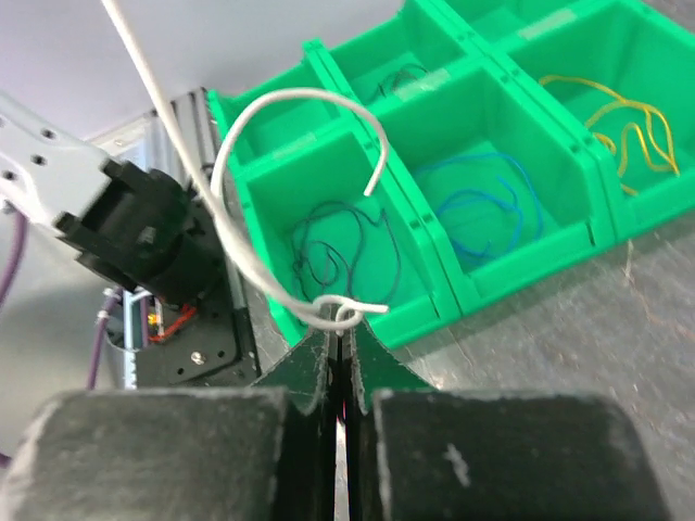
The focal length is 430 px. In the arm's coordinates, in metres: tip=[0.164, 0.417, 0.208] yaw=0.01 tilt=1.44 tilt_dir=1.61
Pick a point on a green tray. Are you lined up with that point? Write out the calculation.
Green tray: pixel (329, 170)
Where the gripper would land if lowered straight down: (409, 421)
Error right in the picture: about -0.045 m
Error up in the picture: about 0.207 m
Picture right, in the arm's axes = (cos(yaw), sin(yaw)) = (cos(0.01), sin(0.01)) = (1.000, 0.010)
Picture up, in the arm's axes = (-sin(yaw), cos(yaw)) = (-0.010, 1.000)
Move = error right * picture right + error up * picture up = -0.045 * (1.000, 0.010) + 0.207 * (-0.010, 1.000) = (-0.047, 0.207) m
Target = tip + move = (0.164, 0.417) + (-0.047, 0.207) = (0.117, 0.624) m
Length of the move = sqrt((-0.047)^2 + 0.207^2) = 0.212 m
Lined up (within 0.02 m)? 0.212 >= 0.02, so no
